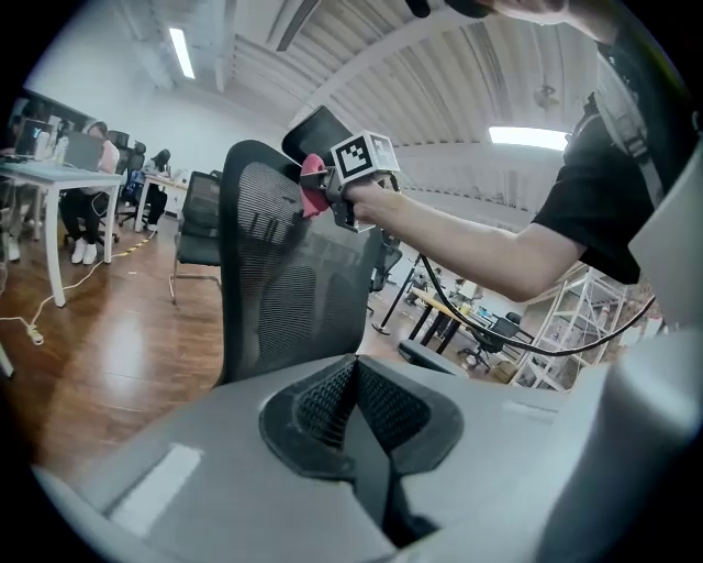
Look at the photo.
Input: Of the cloth at column 313, row 203 and point column 491, row 262, which lies nearer to the camera?
Output: point column 491, row 262
Input: What's the distance from my viewpoint to point column 375, row 290 (centimeters)?
Output: 220.1
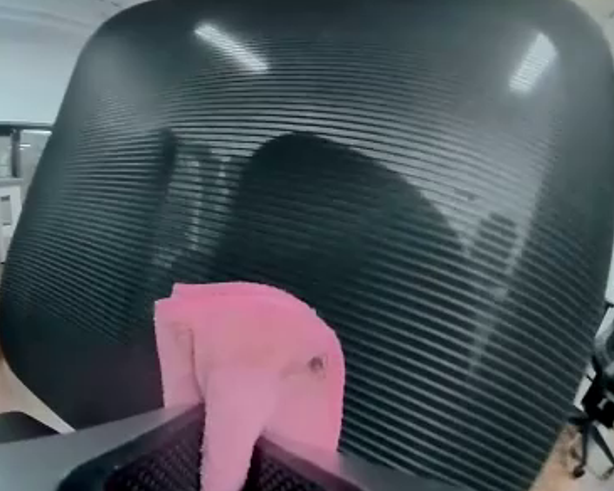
Input: Of point column 58, row 142 and the pink cloth at column 251, row 365, which lies nearer to the camera?
Output: pink cloth at column 251, row 365
Input: What's the distance from my viewpoint to point column 209, row 350 (centimeters)?
Output: 8.4
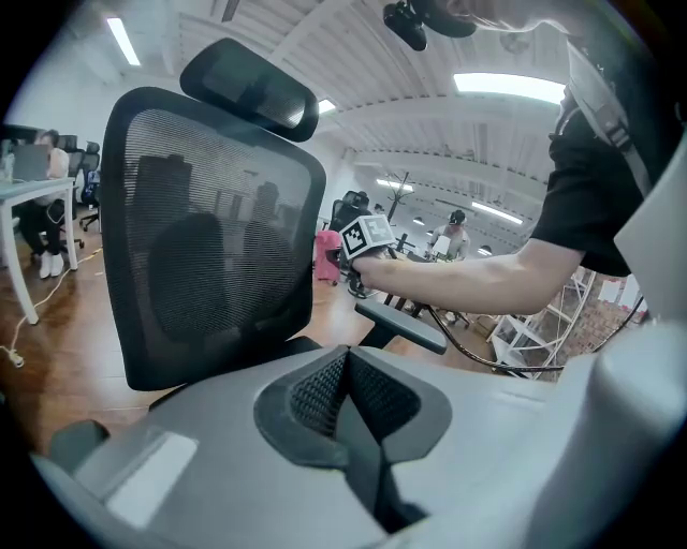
Input: Of point column 389, row 290 and point column 331, row 322, which lies nearer to the camera?
Output: point column 389, row 290
Input: What's the distance from my viewpoint to point column 464, row 149 (centimeters)?
Output: 206.0
